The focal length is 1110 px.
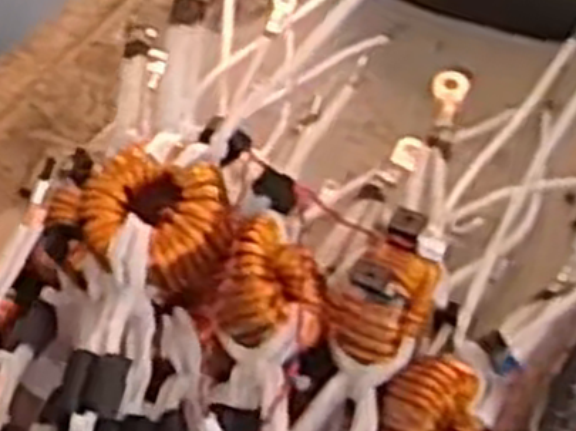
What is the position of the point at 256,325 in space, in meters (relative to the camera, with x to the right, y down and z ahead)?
(-0.017, 0.059, 0.592)

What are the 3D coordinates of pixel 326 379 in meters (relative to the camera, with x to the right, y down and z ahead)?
(0.022, 0.095, 0.637)

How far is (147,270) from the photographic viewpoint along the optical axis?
56.1 cm

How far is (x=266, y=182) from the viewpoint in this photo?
642 mm

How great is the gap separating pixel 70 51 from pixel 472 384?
449 mm

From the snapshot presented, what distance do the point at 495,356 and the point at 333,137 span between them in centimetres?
29.5

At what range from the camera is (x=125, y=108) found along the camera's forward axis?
0.677m

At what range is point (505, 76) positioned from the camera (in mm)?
882

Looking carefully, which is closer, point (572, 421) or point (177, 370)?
point (177, 370)

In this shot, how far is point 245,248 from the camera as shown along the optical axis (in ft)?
1.953

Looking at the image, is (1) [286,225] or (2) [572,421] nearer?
(1) [286,225]

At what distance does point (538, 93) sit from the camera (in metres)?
0.845

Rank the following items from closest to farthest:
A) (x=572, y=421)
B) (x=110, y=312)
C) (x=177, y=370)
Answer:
(x=110, y=312)
(x=177, y=370)
(x=572, y=421)

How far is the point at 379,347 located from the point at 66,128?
339 mm

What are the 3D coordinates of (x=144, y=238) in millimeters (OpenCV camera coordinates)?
(-73, 12, 561)

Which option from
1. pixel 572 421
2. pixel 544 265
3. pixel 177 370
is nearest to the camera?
pixel 177 370

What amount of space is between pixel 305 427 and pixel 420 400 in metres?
0.067

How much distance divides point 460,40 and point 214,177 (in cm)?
39.6

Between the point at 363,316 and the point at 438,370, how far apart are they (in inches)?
2.21

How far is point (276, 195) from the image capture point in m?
0.639

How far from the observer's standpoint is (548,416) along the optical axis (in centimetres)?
69.6

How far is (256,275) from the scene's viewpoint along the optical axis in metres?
0.589
